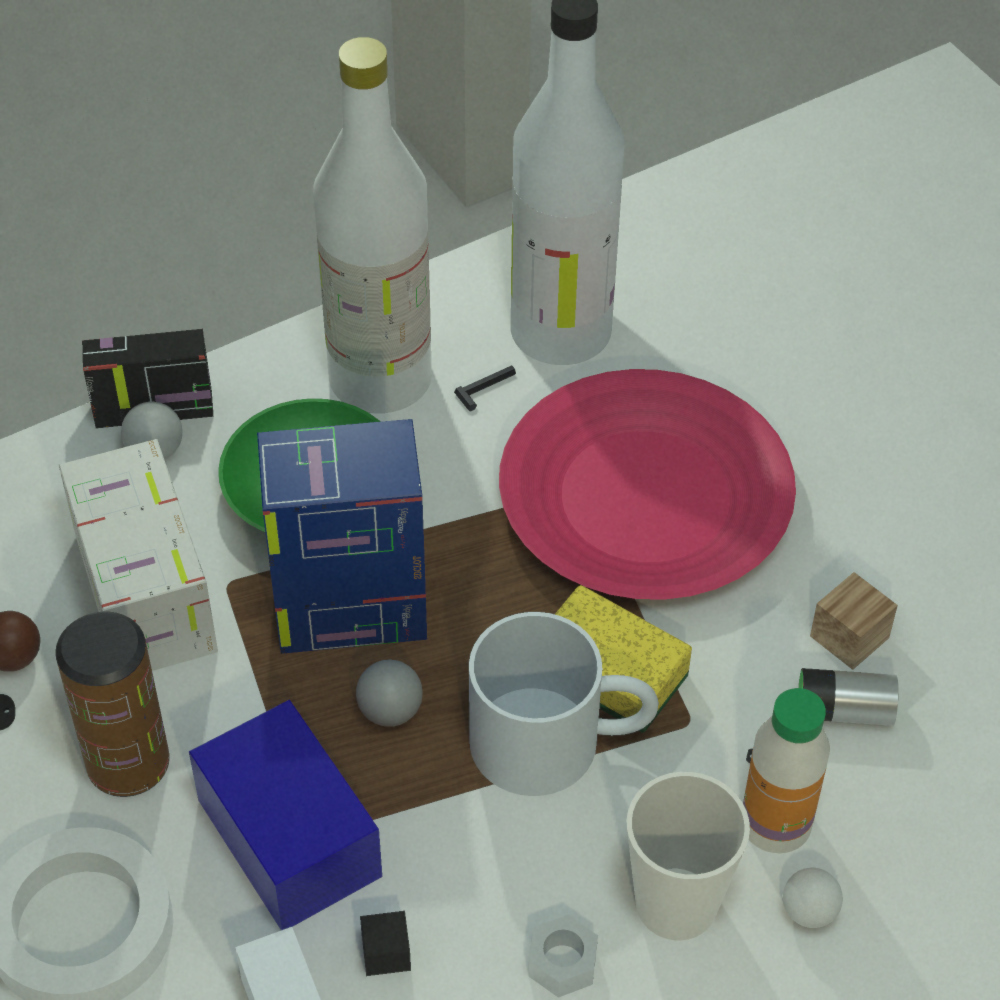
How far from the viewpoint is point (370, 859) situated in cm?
130.6

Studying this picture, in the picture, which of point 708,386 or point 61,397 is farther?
point 61,397

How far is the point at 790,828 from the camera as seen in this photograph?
1.321 metres

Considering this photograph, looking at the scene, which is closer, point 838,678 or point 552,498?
point 838,678

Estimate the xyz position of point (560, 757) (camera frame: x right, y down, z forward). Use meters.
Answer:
(0.037, 0.159, 1.338)

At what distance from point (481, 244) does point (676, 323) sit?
169 mm

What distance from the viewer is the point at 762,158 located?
1.738m

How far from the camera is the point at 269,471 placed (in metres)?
1.331

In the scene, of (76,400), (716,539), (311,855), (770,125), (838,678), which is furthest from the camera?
(76,400)

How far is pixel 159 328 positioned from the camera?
2.773 metres

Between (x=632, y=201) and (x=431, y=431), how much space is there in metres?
0.284

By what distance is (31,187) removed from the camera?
2.934 meters

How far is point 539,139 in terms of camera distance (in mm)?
1447

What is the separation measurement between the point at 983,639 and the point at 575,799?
302mm

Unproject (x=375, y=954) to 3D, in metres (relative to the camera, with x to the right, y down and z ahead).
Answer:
(-0.073, 0.267, 1.270)

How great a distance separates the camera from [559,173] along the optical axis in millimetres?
1451

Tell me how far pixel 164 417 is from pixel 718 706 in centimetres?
43.4

